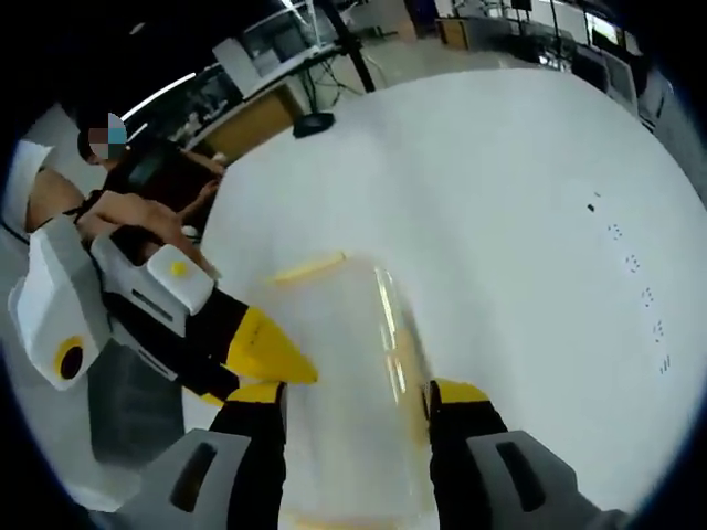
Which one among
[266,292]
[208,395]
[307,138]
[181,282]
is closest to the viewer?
[181,282]

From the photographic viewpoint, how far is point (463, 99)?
12.66 inches

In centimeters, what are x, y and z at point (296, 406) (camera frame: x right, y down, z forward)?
(-5.6, 12.5, 18.5)

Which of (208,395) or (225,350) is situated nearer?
(225,350)

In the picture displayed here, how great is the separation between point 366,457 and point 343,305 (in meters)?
0.141

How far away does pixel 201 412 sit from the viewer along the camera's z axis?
0.704 ft

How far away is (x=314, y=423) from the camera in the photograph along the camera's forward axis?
173 mm

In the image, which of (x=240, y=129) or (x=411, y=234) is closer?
(x=411, y=234)

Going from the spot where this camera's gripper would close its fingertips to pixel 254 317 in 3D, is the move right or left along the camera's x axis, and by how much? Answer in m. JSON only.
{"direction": "left", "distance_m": 0.048}

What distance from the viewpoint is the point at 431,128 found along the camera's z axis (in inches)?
11.87

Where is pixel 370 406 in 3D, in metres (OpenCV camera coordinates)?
(0.011, 0.109, 0.166)

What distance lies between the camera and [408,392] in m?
0.162

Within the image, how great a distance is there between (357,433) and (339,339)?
3.38 inches

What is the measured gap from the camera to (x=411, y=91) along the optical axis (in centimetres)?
39.6

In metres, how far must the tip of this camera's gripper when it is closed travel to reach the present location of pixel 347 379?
0.069

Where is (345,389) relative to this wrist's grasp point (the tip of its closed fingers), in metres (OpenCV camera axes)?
(-0.021, 0.044, 0.053)

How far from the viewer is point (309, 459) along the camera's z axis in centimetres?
15.6

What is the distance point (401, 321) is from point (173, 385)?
356 millimetres

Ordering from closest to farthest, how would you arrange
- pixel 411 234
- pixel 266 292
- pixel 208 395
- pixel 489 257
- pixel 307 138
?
pixel 208 395
pixel 489 257
pixel 411 234
pixel 266 292
pixel 307 138

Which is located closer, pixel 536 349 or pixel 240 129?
pixel 536 349

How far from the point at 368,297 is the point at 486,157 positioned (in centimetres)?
23.1

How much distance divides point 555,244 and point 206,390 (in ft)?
1.055

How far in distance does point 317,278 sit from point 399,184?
14.6 centimetres

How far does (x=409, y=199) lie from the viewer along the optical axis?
0.815 feet

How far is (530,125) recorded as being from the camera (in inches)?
9.49

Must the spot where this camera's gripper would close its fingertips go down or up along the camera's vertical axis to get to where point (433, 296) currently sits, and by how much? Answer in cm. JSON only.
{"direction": "up", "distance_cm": 3.4}

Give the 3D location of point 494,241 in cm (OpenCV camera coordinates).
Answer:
(12.8, -2.8, 19.1)
